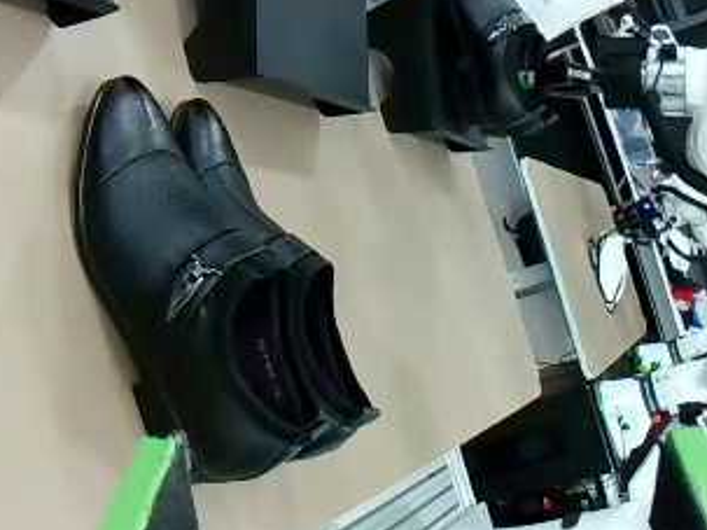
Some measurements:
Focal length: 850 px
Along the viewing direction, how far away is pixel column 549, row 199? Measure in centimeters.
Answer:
230.3cm
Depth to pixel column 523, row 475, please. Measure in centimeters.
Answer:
213.4cm
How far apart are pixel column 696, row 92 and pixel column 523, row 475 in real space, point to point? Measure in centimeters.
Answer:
142.8cm
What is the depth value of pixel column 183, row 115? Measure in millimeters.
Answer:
607mm
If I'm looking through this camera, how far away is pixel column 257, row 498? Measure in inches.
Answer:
23.3in
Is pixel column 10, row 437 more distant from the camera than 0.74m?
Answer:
no
